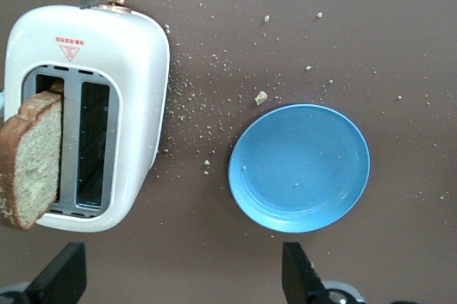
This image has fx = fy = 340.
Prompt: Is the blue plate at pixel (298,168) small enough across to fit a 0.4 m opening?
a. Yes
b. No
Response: a. Yes

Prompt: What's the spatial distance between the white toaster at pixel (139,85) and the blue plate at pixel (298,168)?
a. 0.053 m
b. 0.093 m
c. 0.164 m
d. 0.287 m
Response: d. 0.287 m

